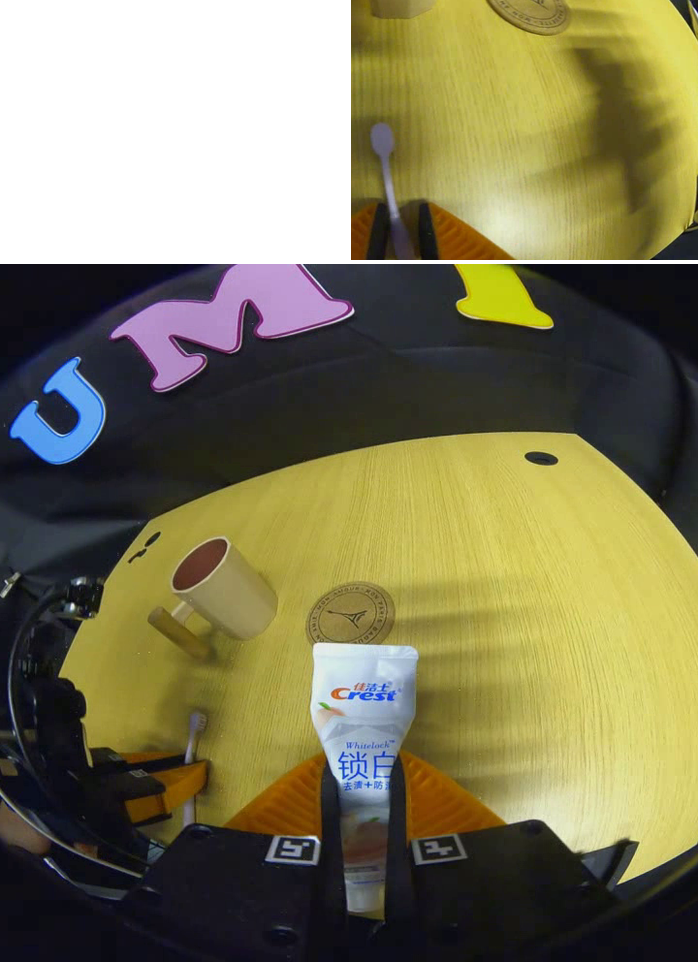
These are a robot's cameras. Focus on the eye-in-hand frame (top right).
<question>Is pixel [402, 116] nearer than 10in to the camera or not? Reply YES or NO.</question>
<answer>YES</answer>
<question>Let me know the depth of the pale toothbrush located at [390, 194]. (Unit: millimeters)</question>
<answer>130mm</answer>
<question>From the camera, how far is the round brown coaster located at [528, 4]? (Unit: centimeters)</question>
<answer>22.0cm</answer>
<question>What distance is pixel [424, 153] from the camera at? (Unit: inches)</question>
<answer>5.8in</answer>
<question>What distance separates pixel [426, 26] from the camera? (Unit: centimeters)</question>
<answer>17.0cm</answer>
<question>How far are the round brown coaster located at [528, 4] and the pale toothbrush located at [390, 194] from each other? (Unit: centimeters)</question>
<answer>22.4cm</answer>
